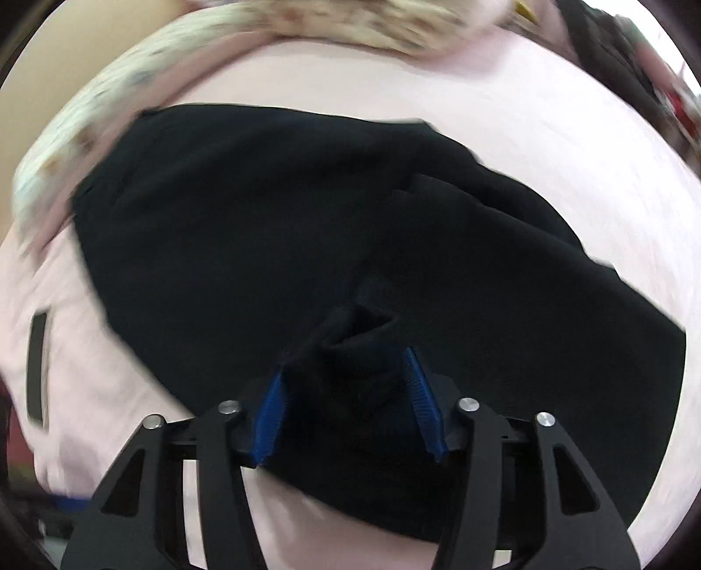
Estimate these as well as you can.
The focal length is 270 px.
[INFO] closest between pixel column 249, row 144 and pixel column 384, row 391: Pixel column 384, row 391
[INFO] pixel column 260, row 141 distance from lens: 6.9 inches
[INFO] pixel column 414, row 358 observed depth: 4.3 inches
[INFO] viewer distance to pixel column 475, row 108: 8.9 inches
